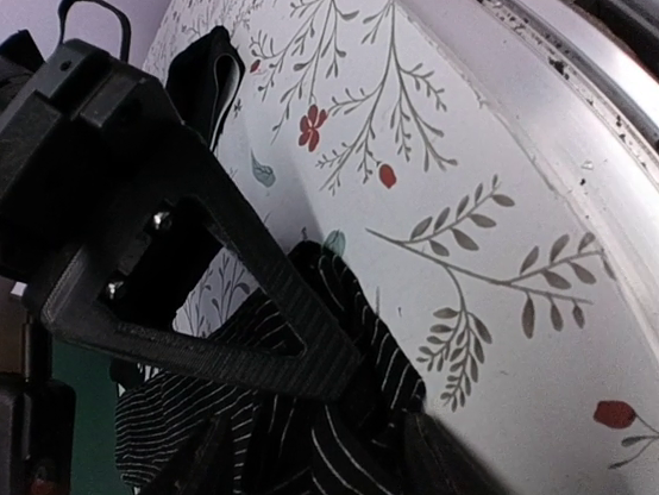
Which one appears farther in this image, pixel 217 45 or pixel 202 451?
pixel 217 45

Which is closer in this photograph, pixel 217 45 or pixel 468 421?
pixel 468 421

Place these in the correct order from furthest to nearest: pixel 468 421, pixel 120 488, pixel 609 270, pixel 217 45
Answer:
1. pixel 120 488
2. pixel 217 45
3. pixel 468 421
4. pixel 609 270

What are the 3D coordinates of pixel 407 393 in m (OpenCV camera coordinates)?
(0.021, 0.039, 0.102)

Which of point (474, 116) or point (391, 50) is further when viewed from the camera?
point (391, 50)

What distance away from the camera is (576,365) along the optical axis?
70 mm

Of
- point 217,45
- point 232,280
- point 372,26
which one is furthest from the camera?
point 217,45

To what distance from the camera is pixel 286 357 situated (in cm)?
10.0

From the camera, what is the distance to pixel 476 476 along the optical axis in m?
0.066

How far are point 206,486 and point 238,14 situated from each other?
27.0cm

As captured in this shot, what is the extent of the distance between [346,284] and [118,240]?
0.069 m

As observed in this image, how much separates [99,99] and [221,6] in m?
0.255

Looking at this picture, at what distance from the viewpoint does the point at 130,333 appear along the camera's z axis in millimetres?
90

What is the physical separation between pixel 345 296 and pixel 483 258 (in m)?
0.048

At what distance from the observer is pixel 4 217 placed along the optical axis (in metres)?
0.069

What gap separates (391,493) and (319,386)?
0.033 metres

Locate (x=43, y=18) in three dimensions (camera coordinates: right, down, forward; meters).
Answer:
(-0.455, -0.361, 0.461)

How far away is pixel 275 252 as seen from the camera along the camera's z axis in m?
0.103

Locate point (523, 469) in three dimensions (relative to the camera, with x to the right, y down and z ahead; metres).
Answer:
(0.043, 0.049, 0.074)

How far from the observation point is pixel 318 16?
0.523 feet

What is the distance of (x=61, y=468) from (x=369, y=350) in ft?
0.371

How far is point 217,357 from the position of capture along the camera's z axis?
0.096m

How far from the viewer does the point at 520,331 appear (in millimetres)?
81
